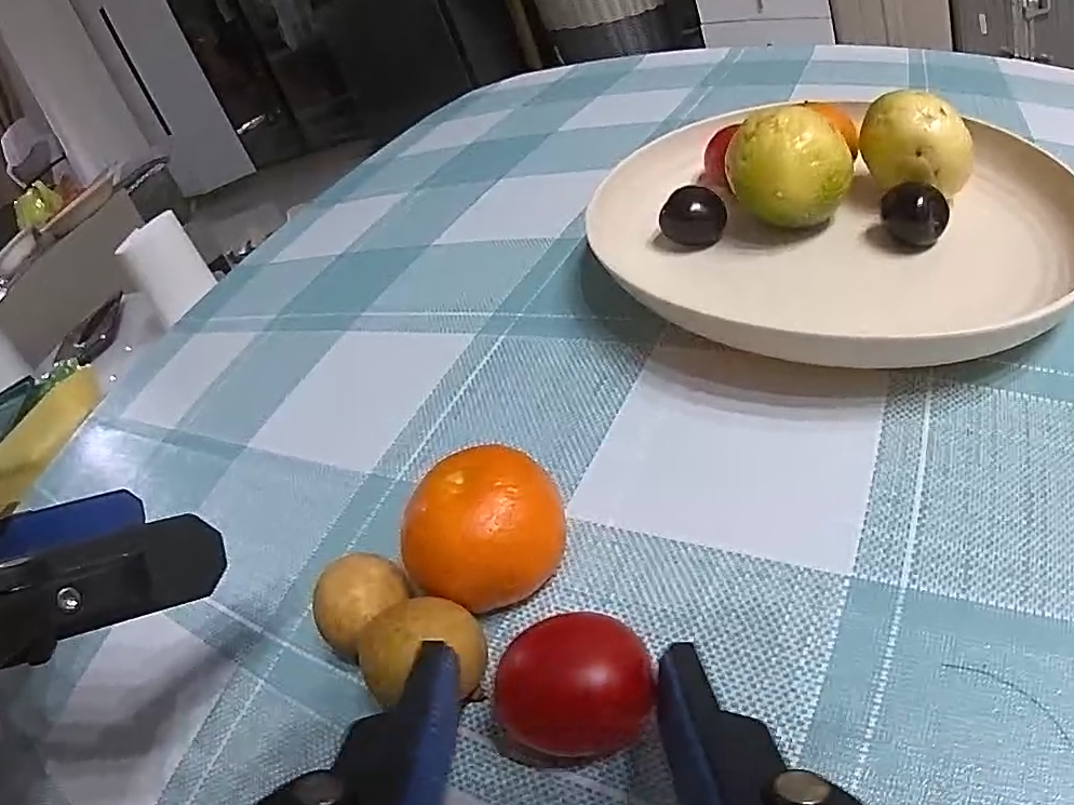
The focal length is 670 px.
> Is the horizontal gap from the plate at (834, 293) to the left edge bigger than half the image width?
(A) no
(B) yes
B
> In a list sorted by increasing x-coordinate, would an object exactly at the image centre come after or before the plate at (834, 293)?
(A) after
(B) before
B
